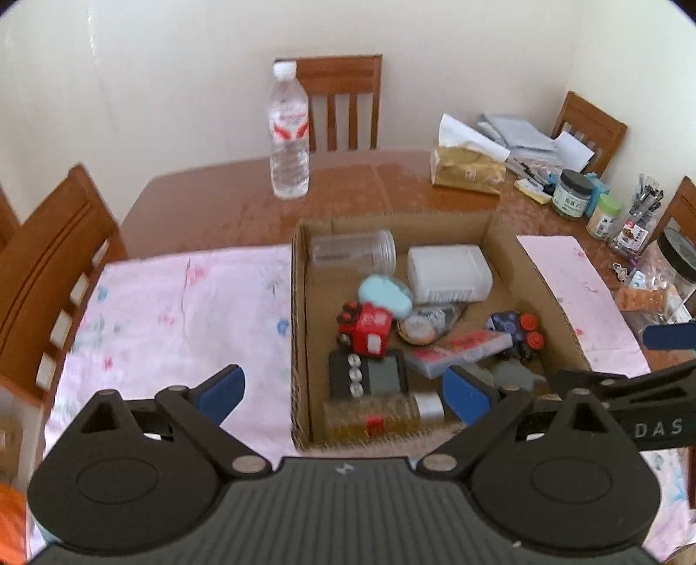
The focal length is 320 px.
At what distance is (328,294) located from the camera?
36.0 centimetres

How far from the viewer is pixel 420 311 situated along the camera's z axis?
12.73 inches

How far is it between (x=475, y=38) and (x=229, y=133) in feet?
3.55

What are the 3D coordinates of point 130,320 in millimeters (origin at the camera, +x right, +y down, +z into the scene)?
(-268, 37, 343)

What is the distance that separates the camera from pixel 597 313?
0.35 meters

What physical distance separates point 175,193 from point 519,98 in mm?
1439

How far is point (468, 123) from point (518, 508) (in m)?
1.52

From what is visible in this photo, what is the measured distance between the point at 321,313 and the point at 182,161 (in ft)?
4.05

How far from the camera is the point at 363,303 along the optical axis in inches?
12.90

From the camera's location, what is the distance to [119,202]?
4.141 feet

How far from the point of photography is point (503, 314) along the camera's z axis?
29.7cm

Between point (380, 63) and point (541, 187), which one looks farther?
point (380, 63)

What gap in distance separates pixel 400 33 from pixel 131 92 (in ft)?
3.55

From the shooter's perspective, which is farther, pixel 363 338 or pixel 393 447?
pixel 363 338

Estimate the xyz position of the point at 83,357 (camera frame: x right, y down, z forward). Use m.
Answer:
(-0.325, 0.083, 0.302)

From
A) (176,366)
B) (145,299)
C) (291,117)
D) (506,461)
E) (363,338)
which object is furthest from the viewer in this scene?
(291,117)

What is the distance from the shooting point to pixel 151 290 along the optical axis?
1.236 feet

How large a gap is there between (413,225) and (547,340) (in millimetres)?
202

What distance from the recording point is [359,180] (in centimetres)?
55.7

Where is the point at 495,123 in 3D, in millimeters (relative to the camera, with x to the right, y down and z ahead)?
(634, -703, 1114)

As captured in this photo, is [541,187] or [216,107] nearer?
[541,187]

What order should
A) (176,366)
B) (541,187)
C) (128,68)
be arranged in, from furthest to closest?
(128,68) → (541,187) → (176,366)

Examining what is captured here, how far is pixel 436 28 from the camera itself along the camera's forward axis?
0.89 meters
